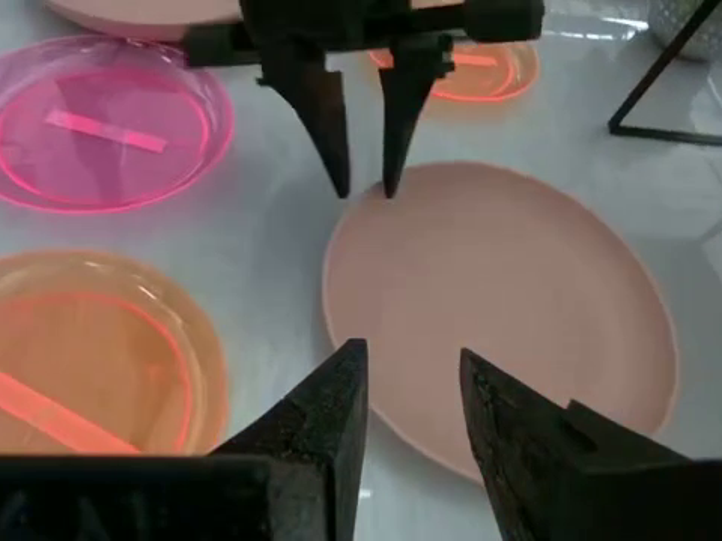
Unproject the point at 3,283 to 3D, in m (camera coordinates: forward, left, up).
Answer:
(0.234, 0.174, -0.006)

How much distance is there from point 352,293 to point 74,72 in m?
0.240

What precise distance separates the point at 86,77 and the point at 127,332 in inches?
7.59

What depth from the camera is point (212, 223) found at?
0.276 m

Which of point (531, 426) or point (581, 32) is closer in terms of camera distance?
point (531, 426)

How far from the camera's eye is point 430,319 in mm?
266

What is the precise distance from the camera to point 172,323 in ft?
0.774

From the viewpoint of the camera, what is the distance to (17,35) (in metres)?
0.334

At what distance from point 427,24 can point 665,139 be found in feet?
0.906

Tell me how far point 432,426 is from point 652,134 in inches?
12.32

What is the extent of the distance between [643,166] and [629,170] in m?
0.016

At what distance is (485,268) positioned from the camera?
0.954ft

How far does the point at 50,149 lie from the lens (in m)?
0.282

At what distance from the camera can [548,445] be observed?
63 millimetres

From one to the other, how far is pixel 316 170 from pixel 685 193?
0.275 meters

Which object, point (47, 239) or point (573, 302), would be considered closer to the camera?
point (47, 239)

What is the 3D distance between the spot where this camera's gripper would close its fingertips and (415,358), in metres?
0.146

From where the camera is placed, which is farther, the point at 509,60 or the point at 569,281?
the point at 509,60

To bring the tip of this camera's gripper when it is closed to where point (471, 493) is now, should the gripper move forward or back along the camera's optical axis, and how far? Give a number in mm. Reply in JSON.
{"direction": "forward", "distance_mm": 111}

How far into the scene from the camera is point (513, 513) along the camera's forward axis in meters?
0.076

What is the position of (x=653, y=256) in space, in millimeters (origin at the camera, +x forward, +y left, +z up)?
(320, -193, 9)

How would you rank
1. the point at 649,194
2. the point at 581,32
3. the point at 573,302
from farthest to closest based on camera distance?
the point at 581,32, the point at 649,194, the point at 573,302

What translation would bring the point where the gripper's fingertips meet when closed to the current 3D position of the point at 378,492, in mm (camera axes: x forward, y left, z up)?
(104, 3, -79)

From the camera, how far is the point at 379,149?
332 mm

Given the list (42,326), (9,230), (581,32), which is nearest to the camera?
(42,326)

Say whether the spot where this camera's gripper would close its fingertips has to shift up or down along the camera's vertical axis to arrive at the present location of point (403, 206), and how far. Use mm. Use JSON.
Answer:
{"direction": "up", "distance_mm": 58}

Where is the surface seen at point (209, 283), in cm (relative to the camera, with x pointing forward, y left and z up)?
(25.6, 8.0, -0.7)
